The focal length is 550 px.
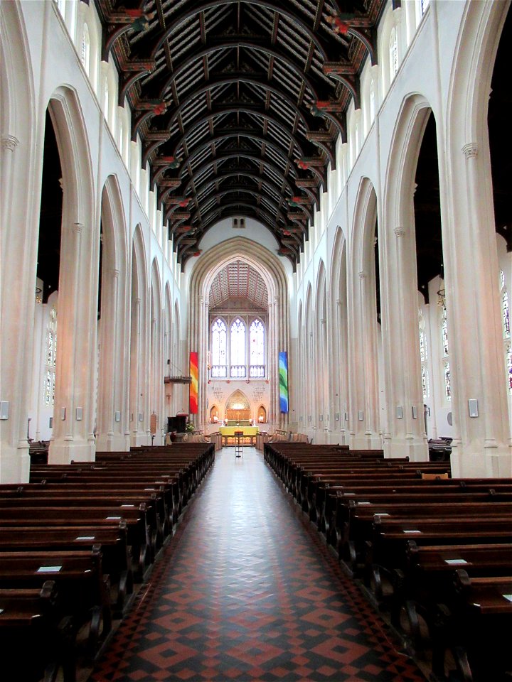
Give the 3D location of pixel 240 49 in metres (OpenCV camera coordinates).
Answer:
(-0.52, -9.96, 18.88)

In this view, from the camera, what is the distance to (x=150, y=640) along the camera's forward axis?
3.96 metres

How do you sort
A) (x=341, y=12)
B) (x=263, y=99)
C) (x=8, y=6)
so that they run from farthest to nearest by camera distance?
1. (x=263, y=99)
2. (x=341, y=12)
3. (x=8, y=6)

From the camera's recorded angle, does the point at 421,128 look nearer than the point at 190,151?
Yes

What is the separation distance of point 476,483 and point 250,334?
133 ft

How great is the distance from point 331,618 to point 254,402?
42009 mm

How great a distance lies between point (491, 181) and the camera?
8445 mm

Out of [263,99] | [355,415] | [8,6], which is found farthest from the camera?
[263,99]

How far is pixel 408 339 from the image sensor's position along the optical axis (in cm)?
1215

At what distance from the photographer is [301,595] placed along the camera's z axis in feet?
16.4

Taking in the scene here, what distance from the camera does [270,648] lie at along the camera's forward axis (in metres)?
3.81

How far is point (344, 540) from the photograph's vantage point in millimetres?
6008

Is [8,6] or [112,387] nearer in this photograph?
[8,6]

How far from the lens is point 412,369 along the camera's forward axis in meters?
12.0

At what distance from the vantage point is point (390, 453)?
12.2m

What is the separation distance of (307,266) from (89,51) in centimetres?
1575

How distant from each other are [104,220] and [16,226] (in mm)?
7147

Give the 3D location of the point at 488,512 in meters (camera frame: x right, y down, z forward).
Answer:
(2.14, 1.58, 5.10)

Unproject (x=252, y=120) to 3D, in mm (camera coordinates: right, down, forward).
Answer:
(-137, -9424, 23609)

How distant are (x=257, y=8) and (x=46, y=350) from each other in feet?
52.3

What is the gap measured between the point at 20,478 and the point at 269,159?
66.8 feet

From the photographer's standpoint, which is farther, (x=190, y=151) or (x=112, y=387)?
(x=190, y=151)

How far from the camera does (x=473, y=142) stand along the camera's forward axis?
27.8 feet
